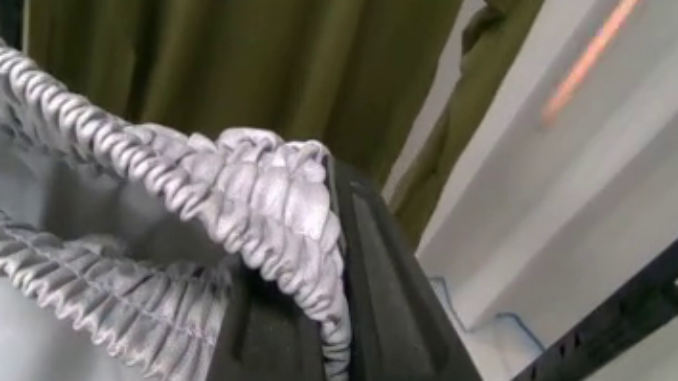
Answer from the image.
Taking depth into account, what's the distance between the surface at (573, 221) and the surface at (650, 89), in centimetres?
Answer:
25.9 centimetres or so.
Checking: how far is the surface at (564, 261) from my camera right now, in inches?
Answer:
48.7 inches or so.
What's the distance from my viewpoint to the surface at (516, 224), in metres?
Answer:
The surface at (516, 224) sits about 1.203 metres away.
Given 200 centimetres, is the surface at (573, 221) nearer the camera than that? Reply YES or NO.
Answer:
YES
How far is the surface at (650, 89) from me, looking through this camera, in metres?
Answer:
0.989 metres from the camera.
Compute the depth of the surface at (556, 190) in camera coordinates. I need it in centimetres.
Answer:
112.8 centimetres.
